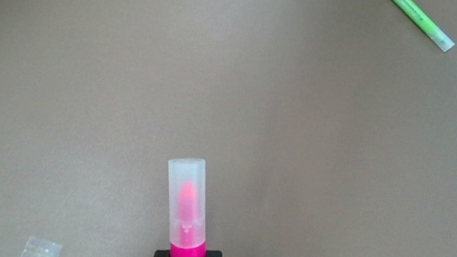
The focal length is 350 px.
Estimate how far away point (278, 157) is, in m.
0.374
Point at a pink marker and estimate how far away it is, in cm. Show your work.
Position in the image: (185, 171)
Opposite edges: (170, 255), (204, 255)
Size in the image = 204 - 170 = 34 px
Real size ≈ 1.4 cm
Distance = focal length × real size / size in the image = 350 × 1.4 / 34 = 14.4 cm
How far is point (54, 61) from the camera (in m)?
0.361
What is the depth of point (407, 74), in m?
0.452
